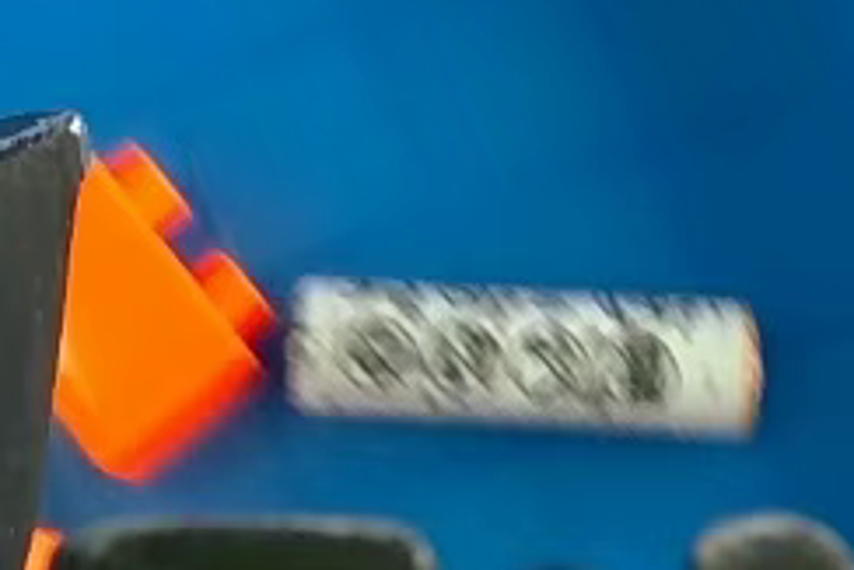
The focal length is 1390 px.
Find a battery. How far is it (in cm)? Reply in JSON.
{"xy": [383, 347], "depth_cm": 13.8}
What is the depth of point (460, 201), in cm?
15.5
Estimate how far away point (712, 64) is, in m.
0.159
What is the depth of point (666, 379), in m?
0.136
